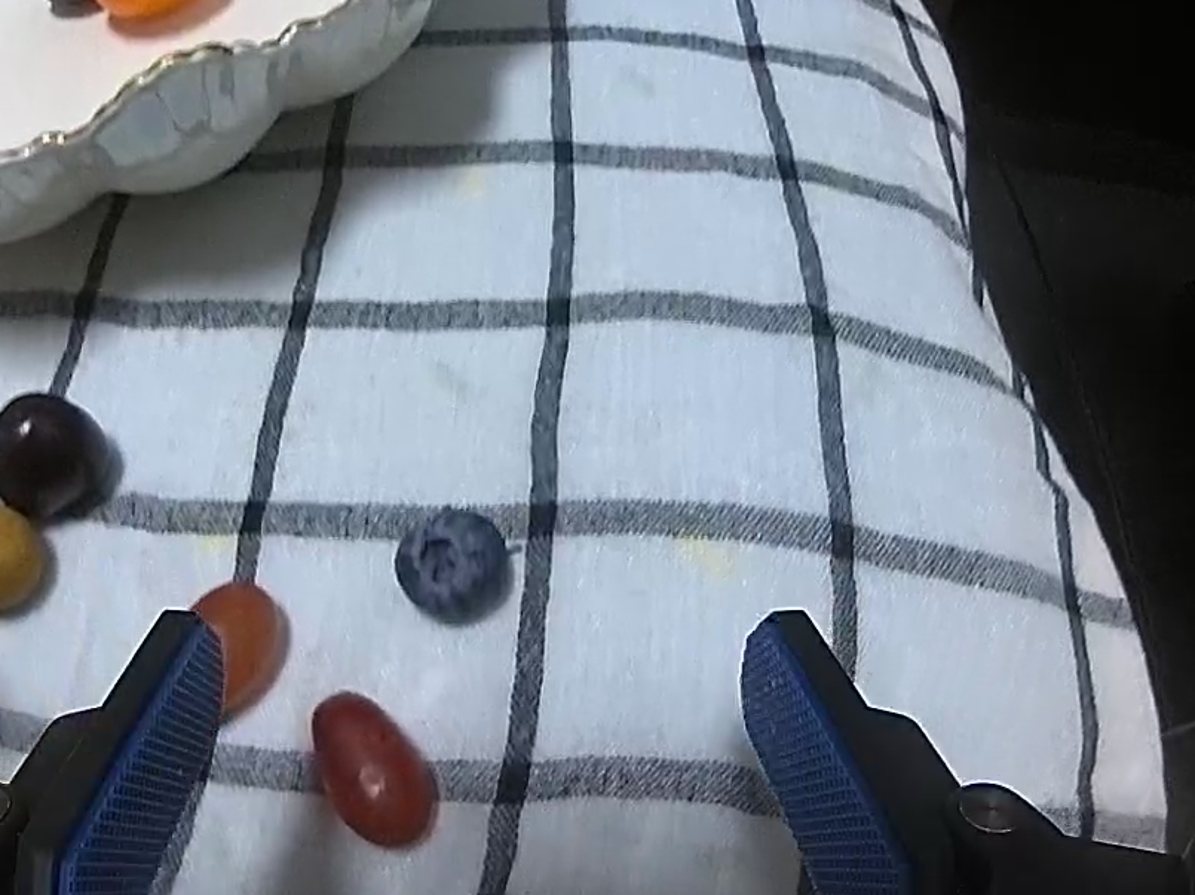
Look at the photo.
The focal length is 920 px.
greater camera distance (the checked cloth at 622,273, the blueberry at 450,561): The checked cloth.
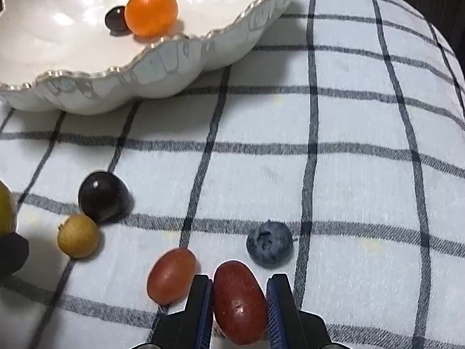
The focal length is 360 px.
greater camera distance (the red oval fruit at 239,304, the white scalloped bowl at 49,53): The white scalloped bowl.
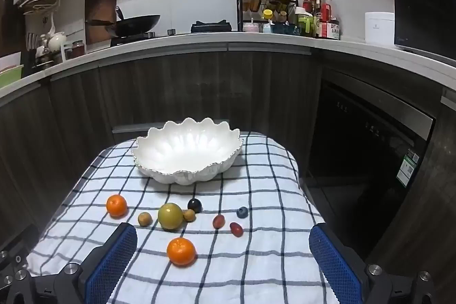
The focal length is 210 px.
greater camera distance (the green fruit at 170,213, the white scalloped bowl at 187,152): The white scalloped bowl.
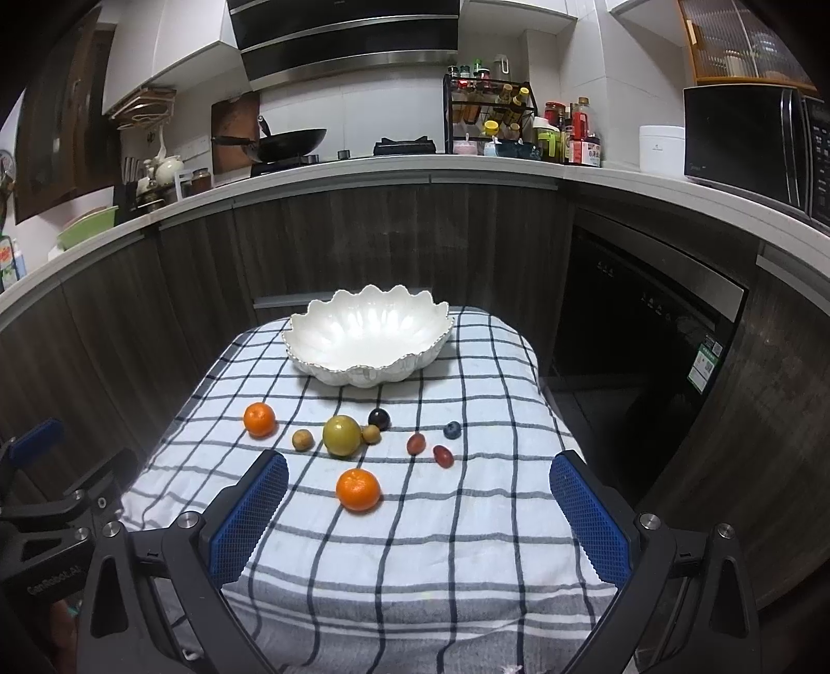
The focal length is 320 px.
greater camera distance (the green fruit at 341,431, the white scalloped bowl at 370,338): The white scalloped bowl.
